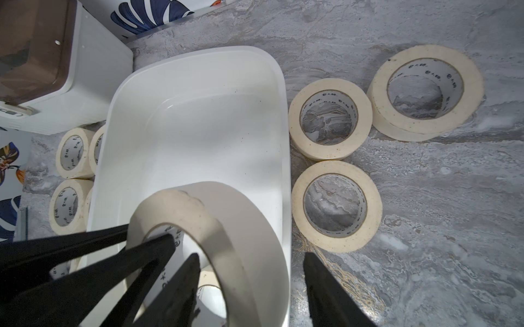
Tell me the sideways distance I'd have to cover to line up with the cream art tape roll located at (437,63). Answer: 0.247 m right
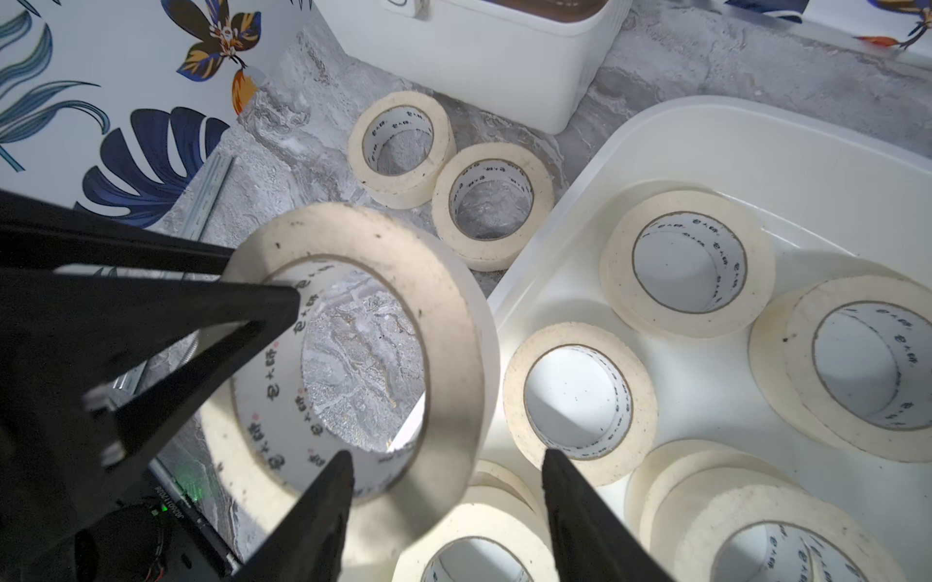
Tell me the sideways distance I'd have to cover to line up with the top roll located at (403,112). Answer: 0.058 m left
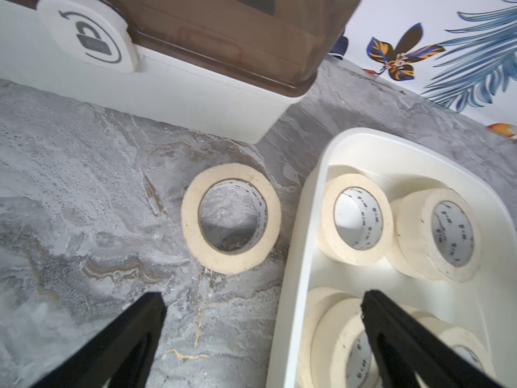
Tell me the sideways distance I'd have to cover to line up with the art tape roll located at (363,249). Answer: 0.134 m right
